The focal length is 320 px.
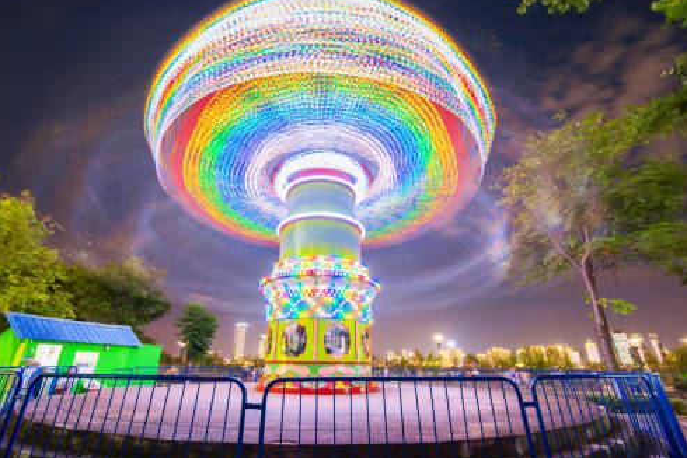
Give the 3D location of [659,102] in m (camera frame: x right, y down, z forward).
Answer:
(6.42, -2.55, 7.17)

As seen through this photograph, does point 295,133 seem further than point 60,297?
No

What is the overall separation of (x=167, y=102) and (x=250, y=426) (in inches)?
421

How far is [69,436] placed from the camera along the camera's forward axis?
4.38m

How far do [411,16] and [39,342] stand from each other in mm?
22296

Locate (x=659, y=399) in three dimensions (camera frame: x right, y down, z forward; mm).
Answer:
(5534, 3029, 5854)

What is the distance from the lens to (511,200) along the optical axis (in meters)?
20.2

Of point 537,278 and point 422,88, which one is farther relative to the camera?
point 537,278

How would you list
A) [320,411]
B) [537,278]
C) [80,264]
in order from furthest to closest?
[80,264] > [537,278] > [320,411]

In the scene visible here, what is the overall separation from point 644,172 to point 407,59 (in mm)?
12548

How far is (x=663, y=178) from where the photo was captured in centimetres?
1519

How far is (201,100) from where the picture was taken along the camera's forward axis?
11369mm

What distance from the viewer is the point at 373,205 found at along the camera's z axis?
16853mm

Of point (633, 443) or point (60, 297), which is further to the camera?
point (60, 297)

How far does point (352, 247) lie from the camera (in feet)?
45.3

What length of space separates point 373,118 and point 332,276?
621cm

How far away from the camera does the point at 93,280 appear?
33.0 meters

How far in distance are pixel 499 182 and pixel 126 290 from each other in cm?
3737

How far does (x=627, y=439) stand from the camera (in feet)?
19.3

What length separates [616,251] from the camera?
1696cm

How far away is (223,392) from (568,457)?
10955mm

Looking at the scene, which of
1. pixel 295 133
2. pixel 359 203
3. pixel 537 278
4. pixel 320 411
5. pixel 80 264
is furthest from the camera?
pixel 80 264

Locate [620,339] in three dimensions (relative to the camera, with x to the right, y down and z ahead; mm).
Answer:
(38972, 15847, 47326)
